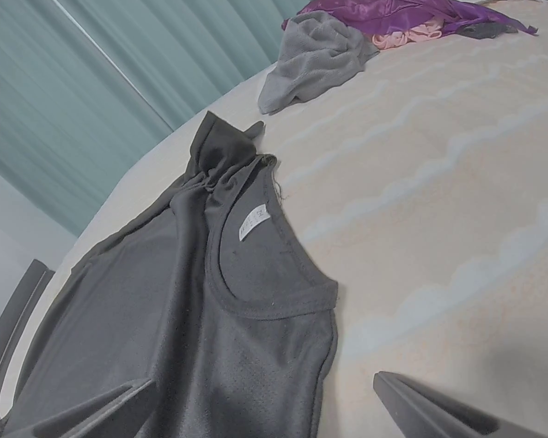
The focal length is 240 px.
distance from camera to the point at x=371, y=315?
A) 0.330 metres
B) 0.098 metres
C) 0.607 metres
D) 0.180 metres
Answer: B
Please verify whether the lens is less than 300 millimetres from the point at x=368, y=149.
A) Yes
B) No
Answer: A
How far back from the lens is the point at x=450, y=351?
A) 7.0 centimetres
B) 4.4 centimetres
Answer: A
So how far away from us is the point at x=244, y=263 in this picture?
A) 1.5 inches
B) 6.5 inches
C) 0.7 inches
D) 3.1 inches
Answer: B
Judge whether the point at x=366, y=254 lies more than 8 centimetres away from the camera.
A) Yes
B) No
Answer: A
